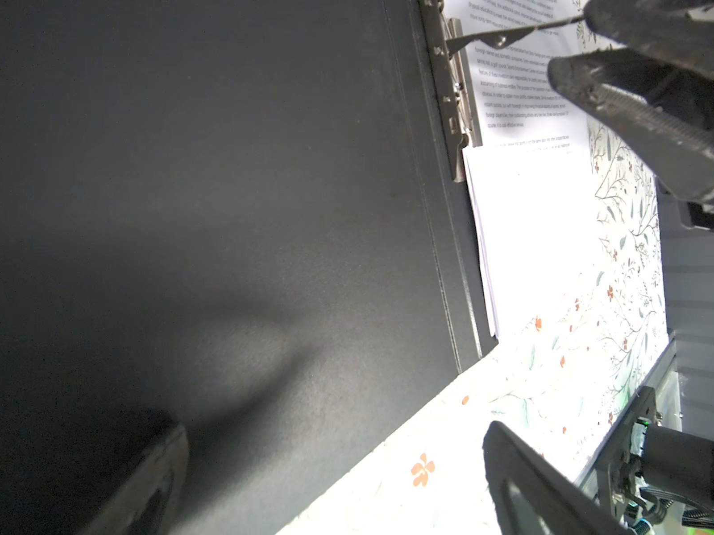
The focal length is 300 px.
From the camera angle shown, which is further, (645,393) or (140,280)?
(645,393)

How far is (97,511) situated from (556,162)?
1.136 ft

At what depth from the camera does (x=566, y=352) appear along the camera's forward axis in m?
0.288

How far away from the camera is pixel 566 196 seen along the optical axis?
294mm

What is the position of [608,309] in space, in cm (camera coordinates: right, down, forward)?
(28.1, 4.4, 36.2)

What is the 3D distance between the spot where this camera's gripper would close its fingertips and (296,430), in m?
0.030

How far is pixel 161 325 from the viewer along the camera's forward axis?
8.9 centimetres

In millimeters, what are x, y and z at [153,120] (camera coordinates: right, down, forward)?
(-62, -42, 87)

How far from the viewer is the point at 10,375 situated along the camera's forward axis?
0.068m

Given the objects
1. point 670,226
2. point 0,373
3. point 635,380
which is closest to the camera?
point 0,373

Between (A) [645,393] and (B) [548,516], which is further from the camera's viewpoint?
(A) [645,393]

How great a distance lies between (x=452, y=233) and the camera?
0.607 ft

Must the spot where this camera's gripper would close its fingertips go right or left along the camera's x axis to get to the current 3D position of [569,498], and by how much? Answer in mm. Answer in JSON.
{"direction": "right", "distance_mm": 54}

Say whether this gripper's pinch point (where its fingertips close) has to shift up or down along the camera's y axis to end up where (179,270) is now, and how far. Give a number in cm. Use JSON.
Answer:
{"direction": "up", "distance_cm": 5.0}

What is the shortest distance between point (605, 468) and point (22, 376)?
1.486 ft

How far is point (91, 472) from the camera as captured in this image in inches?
3.04

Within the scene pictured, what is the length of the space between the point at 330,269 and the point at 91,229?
0.080 m

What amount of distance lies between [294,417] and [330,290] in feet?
0.160

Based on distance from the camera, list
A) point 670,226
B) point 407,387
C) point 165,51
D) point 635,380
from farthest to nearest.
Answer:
point 670,226 > point 635,380 > point 407,387 > point 165,51

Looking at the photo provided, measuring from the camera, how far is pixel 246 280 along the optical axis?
0.105 meters

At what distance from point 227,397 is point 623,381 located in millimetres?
472

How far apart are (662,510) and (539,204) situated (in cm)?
40.0

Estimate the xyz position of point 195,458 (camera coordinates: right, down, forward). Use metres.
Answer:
(-0.053, 0.058, 0.094)

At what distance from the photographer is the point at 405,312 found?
0.156 metres

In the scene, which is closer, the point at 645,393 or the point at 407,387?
the point at 407,387

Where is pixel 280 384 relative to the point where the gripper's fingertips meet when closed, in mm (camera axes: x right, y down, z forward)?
(-21, -9, 20)

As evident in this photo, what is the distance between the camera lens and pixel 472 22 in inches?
8.00
